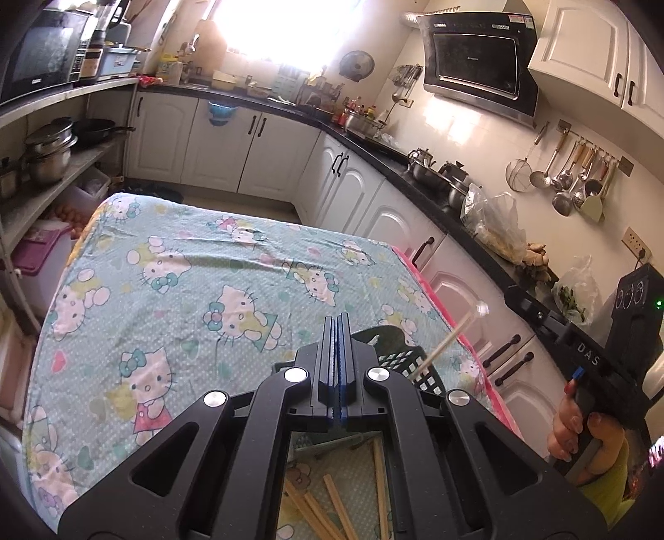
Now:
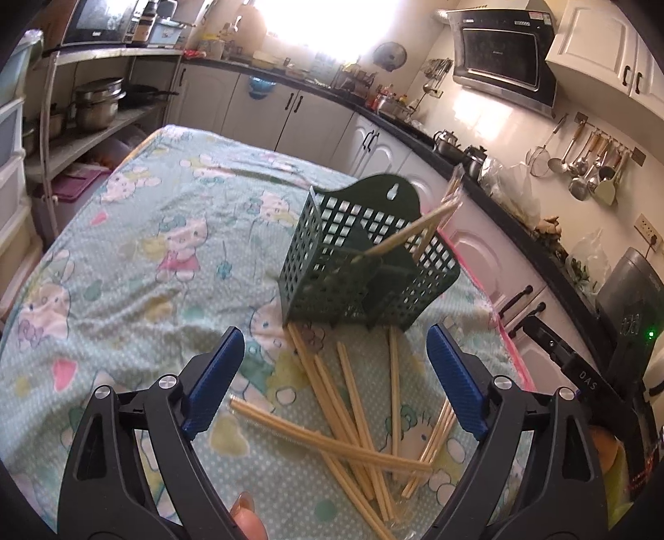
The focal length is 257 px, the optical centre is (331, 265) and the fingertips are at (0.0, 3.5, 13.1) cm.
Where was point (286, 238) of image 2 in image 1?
[255, 357]
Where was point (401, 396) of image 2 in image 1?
[387, 503]
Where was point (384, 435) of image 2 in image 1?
[374, 539]
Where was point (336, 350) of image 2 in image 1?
[324, 482]
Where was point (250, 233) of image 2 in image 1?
[215, 361]
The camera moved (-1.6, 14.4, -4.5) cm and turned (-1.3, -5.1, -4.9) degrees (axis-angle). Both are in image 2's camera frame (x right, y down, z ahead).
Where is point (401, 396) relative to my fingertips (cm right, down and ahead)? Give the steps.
Match in image 1: (387, 503)
Lens distortion: too large to triangulate
Depth ~ 24.8 cm
Right of the camera ~ 7.7 cm
Down from the camera ~ 14.3 cm
From the fingertips = (right, down, depth) - fingertips = (7.7, 14.3, 24.8) - (0.0, 3.5, 13.1) = (7.7, 10.8, 11.7) cm
Between the fingers? no
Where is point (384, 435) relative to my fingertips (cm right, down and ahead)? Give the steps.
Match in image 1: (374, 539)
Lens distortion: too large to triangulate
Depth ~ 20.4 cm
Right of the camera ~ 5.2 cm
Down from the camera ~ 16.4 cm
From the fingertips = (right, down, depth) - fingertips = (5.2, 16.4, 20.4) - (0.0, 3.5, 13.1) = (5.2, 12.9, 7.3) cm
Between the fingers? no
